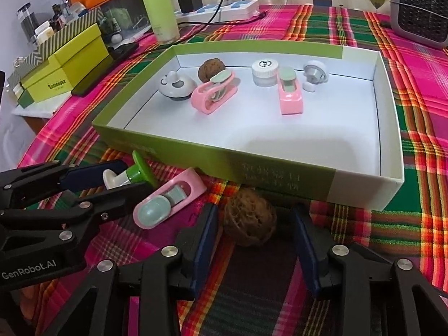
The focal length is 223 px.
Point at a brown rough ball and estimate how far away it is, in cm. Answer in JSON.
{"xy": [250, 221], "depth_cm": 10.4}
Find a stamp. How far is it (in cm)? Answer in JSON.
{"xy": [135, 174], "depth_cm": 13.0}
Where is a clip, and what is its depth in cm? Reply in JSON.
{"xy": [168, 201], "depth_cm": 12.4}
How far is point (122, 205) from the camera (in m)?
0.110
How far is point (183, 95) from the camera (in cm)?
20.8
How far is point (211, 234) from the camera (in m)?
0.095
